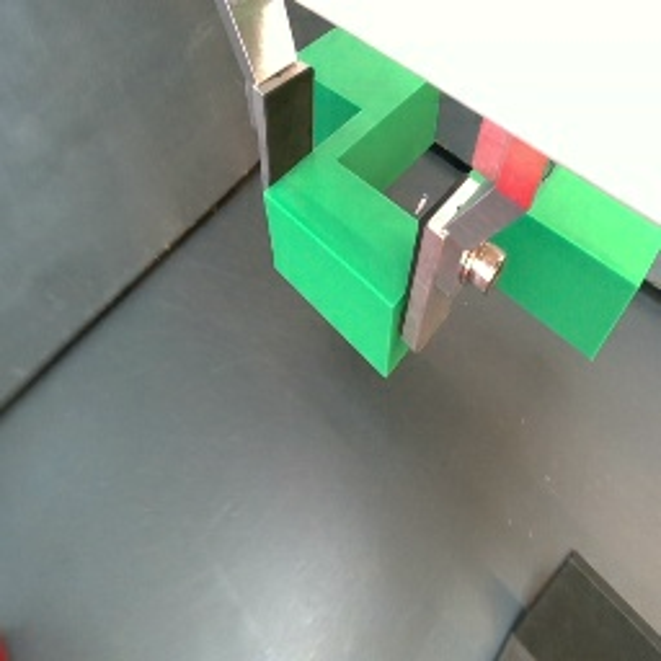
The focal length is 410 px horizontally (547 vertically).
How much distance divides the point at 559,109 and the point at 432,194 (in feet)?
0.795

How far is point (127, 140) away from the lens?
0.276m

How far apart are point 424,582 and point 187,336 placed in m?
0.181

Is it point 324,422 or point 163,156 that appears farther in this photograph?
point 163,156

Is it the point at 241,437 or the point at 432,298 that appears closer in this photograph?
the point at 432,298

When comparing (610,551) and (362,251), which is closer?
(362,251)

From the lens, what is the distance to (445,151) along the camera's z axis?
306mm

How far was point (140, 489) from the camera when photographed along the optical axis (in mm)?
230

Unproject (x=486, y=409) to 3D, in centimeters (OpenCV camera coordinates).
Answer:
(9.2, 3.2, 22.7)

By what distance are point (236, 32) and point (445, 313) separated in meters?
0.099

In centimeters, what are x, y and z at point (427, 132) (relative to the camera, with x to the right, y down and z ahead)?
(5.4, -7.7, 20.7)

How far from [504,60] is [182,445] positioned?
222 mm

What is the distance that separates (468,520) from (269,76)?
17.9cm

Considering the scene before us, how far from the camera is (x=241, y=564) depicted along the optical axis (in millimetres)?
208

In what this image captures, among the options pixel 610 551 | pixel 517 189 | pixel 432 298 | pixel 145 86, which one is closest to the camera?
pixel 517 189

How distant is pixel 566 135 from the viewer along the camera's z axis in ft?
0.211

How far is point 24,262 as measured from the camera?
0.832ft

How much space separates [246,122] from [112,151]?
0.321ft

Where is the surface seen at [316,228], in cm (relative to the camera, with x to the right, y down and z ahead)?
(-0.2, -2.8, 14.5)

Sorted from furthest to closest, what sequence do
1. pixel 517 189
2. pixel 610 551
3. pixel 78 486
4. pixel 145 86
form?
pixel 145 86
pixel 78 486
pixel 610 551
pixel 517 189

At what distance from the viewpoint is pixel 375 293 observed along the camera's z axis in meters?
0.131

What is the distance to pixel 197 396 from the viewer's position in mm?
250

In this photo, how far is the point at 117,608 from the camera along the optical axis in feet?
0.674
